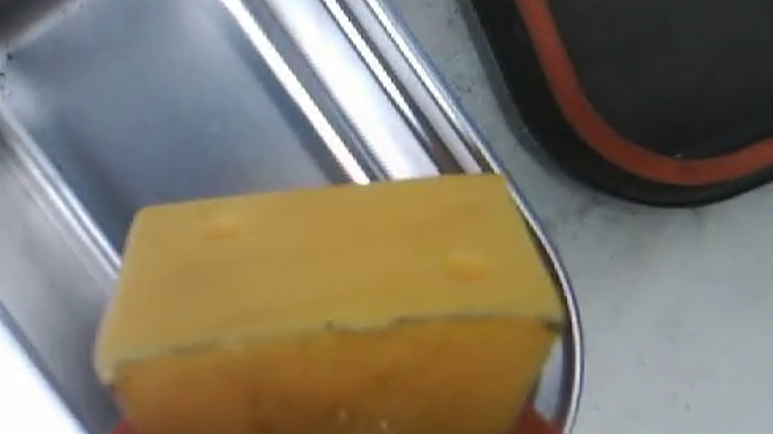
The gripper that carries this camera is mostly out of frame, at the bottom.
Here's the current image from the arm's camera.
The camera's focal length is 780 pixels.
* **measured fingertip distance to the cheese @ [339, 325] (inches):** 1.8
